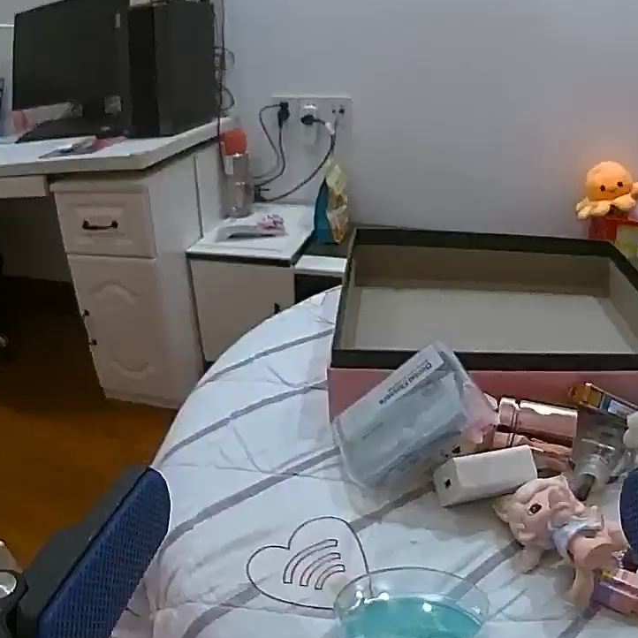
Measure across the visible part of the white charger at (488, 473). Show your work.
True span ~ 5.9 cm
Edge pixels: (434, 485), (534, 464)
Apparent span = sqrt((534 - 434)**2 + (485 - 464)**2) = 102 px
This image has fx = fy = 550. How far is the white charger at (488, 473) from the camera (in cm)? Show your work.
Distance from the camera = focal length * true span / apparent span = 550 * 5.9 / 102 = 31.8 cm
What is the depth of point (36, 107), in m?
1.457
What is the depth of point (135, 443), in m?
1.321
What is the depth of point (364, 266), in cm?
56.0
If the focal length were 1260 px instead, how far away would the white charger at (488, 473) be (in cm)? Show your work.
Distance from the camera = focal length * true span / apparent span = 1260 * 5.9 / 102 = 72.9 cm
